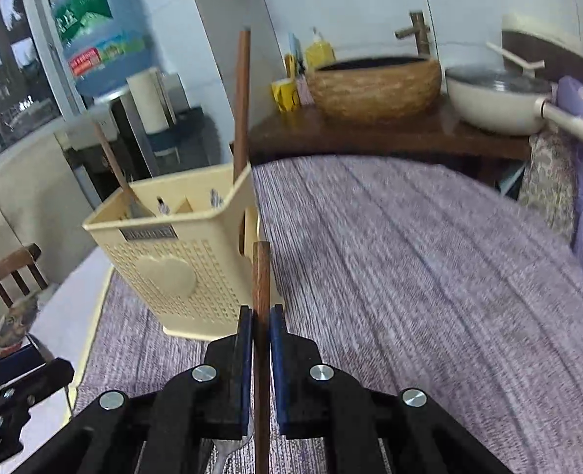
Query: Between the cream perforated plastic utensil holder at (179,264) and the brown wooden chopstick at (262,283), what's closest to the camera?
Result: brown wooden chopstick
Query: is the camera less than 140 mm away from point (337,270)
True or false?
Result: false
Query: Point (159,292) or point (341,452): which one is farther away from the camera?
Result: point (159,292)
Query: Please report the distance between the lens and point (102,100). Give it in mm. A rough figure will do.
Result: 693
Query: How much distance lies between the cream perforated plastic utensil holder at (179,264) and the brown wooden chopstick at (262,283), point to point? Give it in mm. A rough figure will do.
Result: 107
